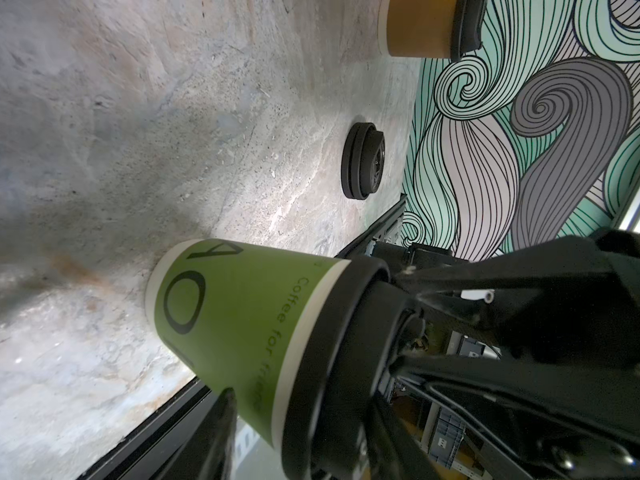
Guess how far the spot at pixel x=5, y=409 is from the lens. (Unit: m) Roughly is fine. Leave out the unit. 0.09
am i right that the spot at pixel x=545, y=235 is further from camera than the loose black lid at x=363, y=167 Yes
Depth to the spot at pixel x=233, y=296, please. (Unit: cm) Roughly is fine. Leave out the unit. 11
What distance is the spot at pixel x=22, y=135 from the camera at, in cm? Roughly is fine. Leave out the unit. 8
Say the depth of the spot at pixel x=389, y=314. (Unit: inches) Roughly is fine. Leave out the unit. 4
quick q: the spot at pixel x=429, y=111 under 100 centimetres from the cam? Yes
